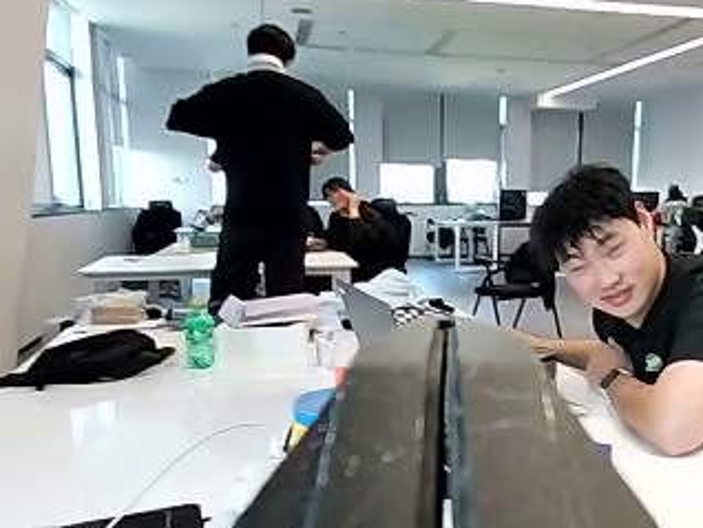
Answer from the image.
What depth does the camera see the spot at pixel 467,476 at?
6.2cm
Distance from camera to the spot at pixel 144,509: does it exceed 200cm? True or false?
false
Which is nearer in depth, the spot at pixel 47,471 or the spot at pixel 491,336?
the spot at pixel 491,336
Depth estimate for the spot at pixel 631,372, please.
113.3cm
Please give distance of the spot at pixel 47,471 from the spot at pixel 518,363.
102.1cm
Which one is less deep in the scene, the spot at pixel 518,363 or the spot at pixel 635,526?
the spot at pixel 635,526
Length of the straight line joining the spot at pixel 631,372 and the spot at pixel 635,526?
118.8cm
Based on this photo, what's the distance between the spot at pixel 144,509 and the spot at pixel 467,476?
84.8cm
